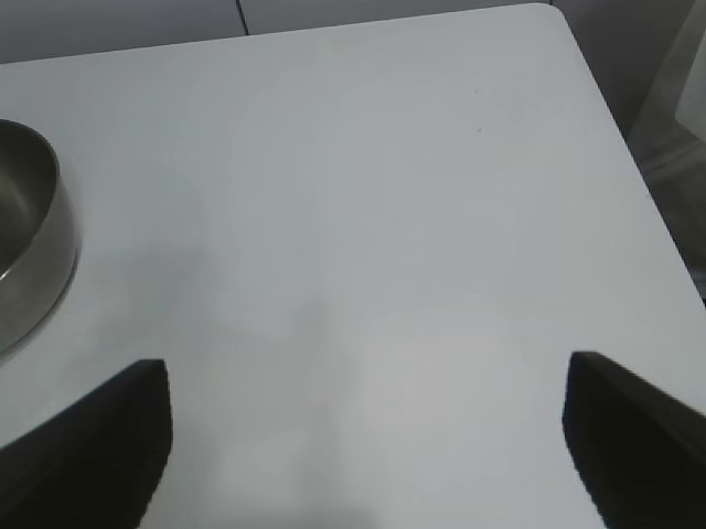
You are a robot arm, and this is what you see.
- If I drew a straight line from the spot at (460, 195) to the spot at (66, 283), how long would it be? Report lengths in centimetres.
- 30.6 cm.
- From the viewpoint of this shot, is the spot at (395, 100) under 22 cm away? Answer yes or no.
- No.
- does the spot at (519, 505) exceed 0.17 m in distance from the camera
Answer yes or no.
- Yes.
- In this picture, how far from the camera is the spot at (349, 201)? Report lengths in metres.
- 0.465 m.
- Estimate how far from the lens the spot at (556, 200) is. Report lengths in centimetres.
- 45.3 cm.
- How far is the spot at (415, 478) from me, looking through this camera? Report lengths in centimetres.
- 32.3 cm.
